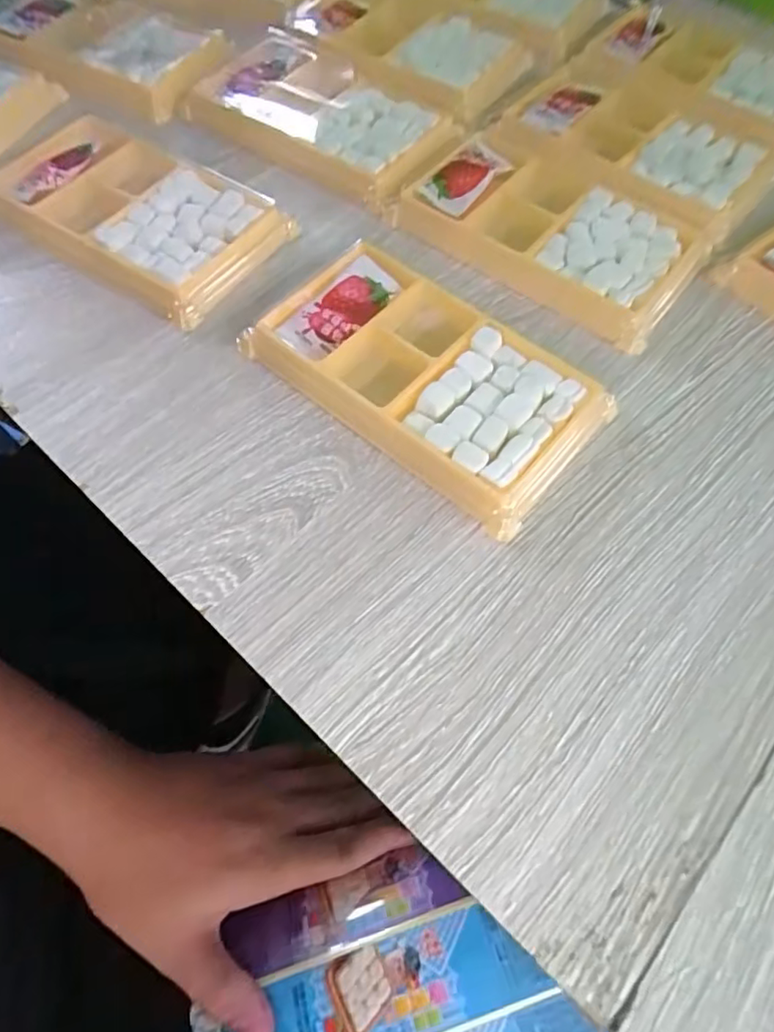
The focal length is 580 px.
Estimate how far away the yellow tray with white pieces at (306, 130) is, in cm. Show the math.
Edge pixels: (221, 67), (423, 173)
Physical size ≈ 11.9 cm
Size in pixels = √((423 − 221)² + (173 − 67)²) = 228 px
Distance = focal length × physical size / size in pixels = 580 × 11.9 / 228 = 30.3 cm
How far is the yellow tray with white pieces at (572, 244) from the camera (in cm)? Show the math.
Edge pixels: (433, 167), (676, 300)
Physical size ≈ 13.0 cm
Size in pixels = √((676 − 433)² + (300 − 167)²) = 277 px
Distance = focal length × physical size / size in pixels = 580 × 13.0 / 277 = 27.2 cm
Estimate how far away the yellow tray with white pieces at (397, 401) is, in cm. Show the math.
Edge pixels: (296, 291), (556, 480)
Physical size ≈ 12.9 cm
Size in pixels = √((556 − 296)² + (480 − 291)²) = 321 px
Distance = focal length × physical size / size in pixels = 580 × 12.9 / 321 = 23.3 cm
